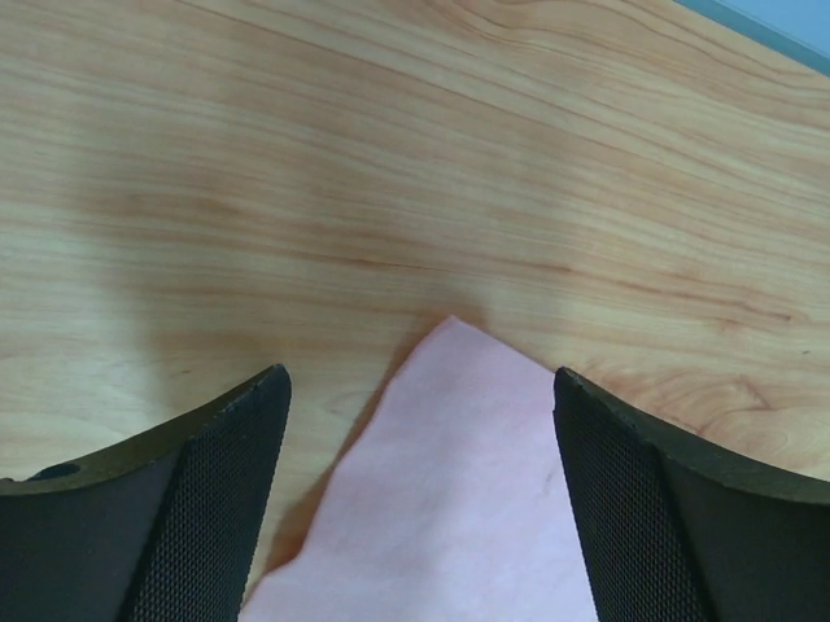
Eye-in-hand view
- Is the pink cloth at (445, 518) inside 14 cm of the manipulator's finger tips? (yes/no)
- yes
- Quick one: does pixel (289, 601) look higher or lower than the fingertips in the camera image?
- lower
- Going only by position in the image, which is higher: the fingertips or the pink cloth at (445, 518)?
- the fingertips
